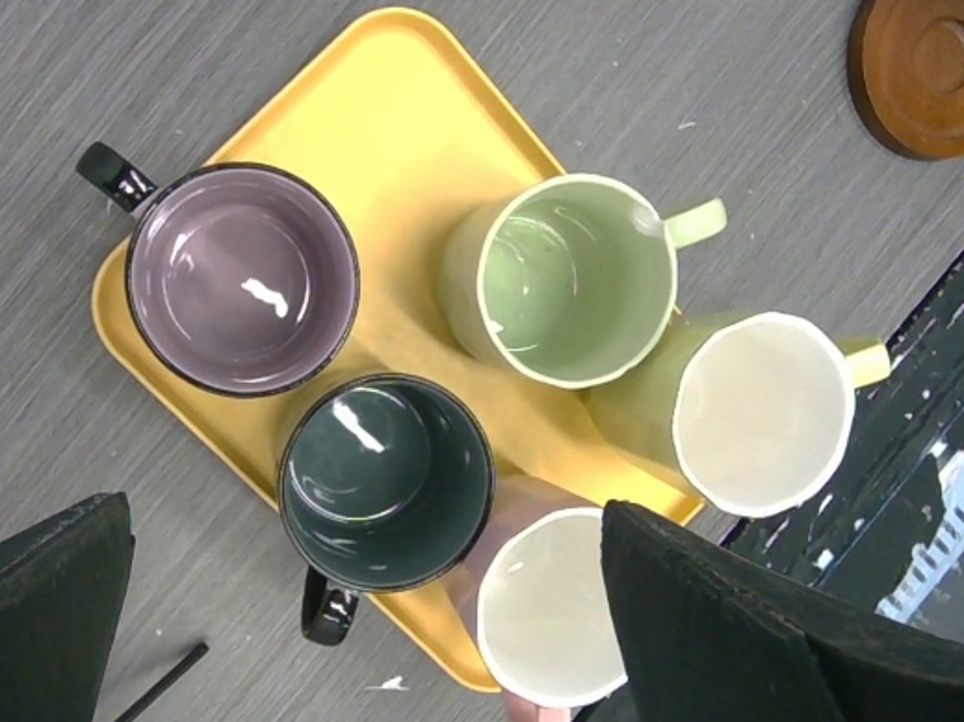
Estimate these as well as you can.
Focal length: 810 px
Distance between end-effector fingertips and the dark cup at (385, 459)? 256 millimeters.
